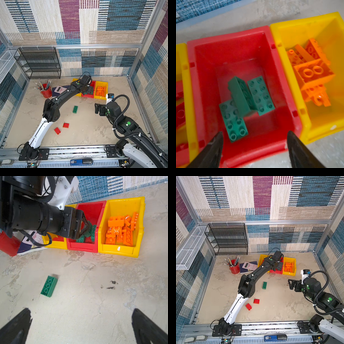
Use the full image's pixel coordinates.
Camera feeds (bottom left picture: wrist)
Prompt: In this image, how far are the gripper's fingertips from the loose green brick at pixel (49, 285) in meters? Just the number.
Response: 0.287

